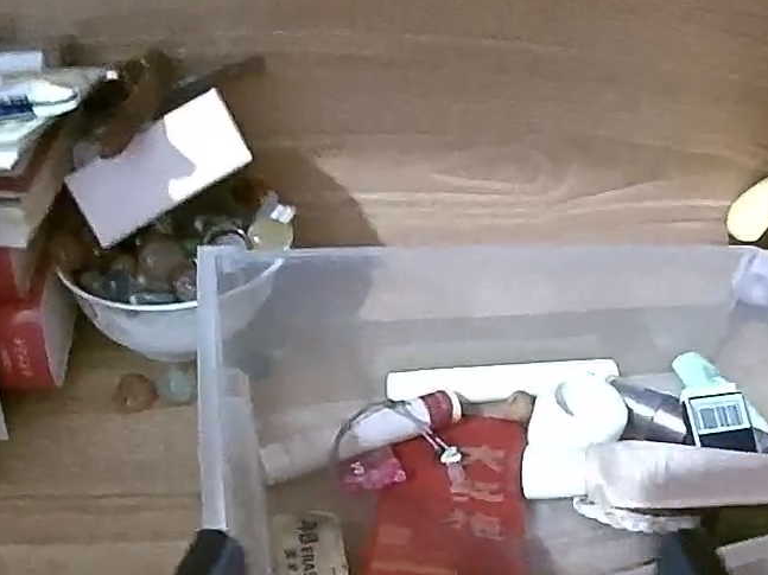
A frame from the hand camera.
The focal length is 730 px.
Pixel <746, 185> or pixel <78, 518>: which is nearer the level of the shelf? pixel <78, 518>
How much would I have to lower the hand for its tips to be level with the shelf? 111 millimetres
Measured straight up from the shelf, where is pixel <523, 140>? 78 millimetres
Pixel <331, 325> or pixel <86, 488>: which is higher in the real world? pixel <331, 325>
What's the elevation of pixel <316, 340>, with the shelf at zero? 35 millimetres
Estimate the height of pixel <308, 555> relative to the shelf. 16 millimetres
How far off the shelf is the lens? 218 millimetres
